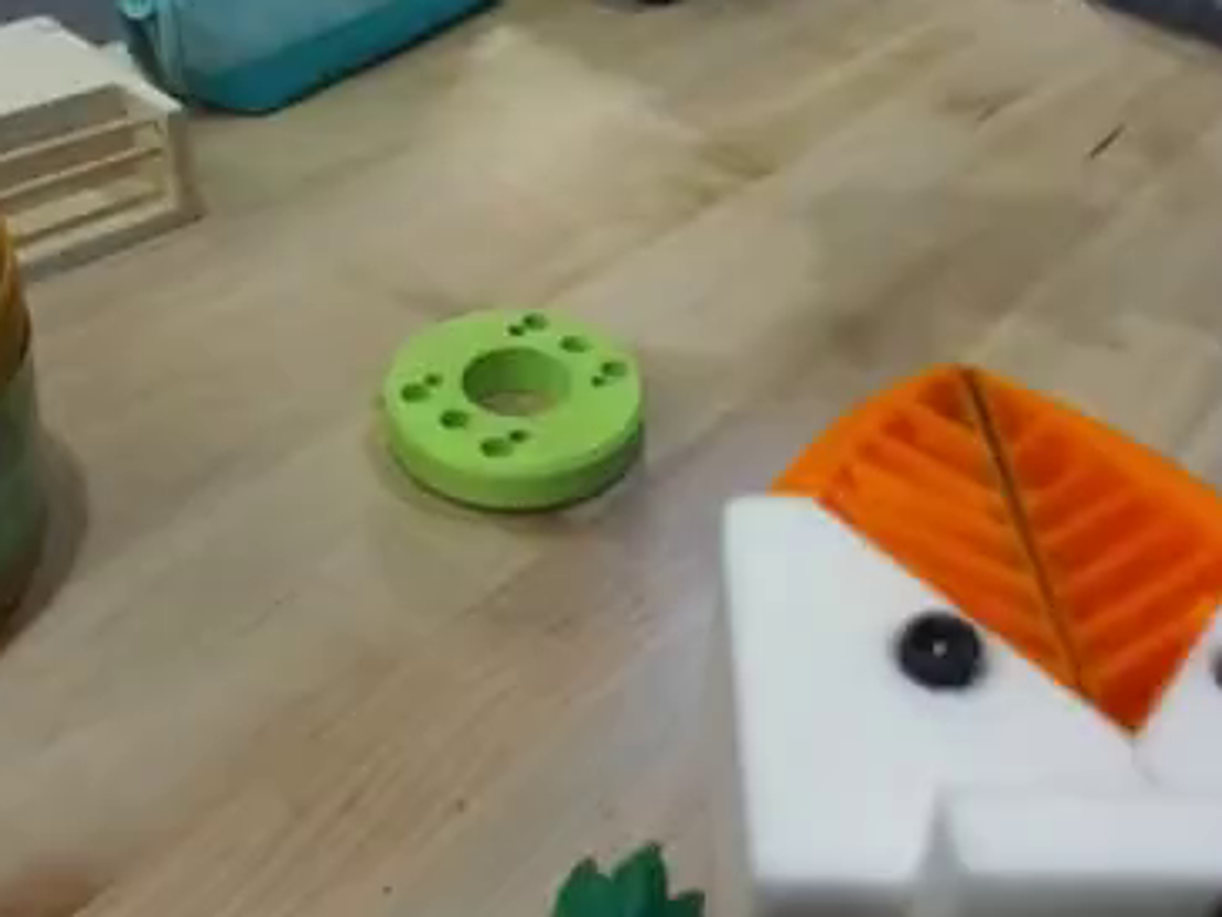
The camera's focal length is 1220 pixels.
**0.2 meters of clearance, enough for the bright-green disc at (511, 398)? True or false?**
true

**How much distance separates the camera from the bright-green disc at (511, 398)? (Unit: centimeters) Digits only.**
43.5

